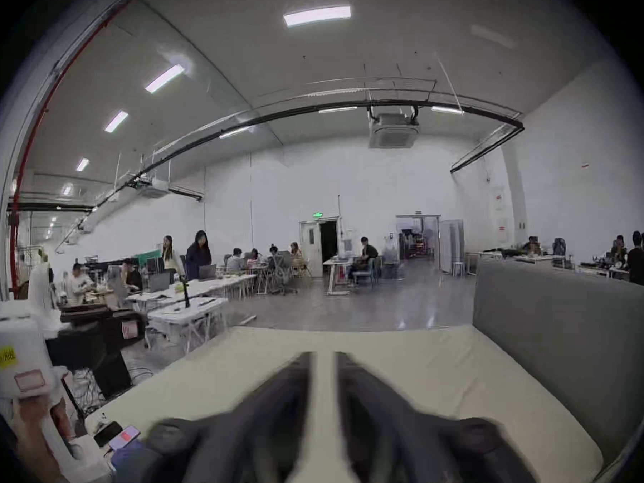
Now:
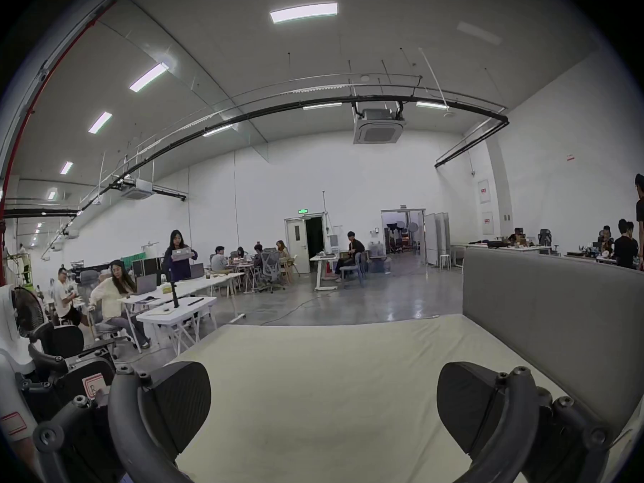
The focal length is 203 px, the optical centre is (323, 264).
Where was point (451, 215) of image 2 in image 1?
[466, 222]
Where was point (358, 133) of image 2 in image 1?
[373, 138]
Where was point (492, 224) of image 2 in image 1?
[507, 231]
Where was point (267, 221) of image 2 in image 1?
[282, 223]
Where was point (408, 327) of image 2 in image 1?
[417, 337]
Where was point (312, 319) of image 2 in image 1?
[322, 324]
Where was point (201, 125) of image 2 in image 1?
[217, 127]
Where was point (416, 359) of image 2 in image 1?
[422, 370]
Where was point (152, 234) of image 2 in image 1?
[168, 233]
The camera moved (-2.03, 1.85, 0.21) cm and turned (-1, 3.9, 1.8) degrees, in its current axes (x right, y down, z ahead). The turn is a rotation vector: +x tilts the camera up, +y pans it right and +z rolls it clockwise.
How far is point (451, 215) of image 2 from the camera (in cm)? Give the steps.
In image 1: (466, 222)
Lens distortion: too large to triangulate
Estimated depth ≈ 660.5 cm
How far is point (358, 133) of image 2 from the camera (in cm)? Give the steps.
In image 1: (373, 138)
Lens distortion: too large to triangulate
Estimated depth ≈ 360.0 cm
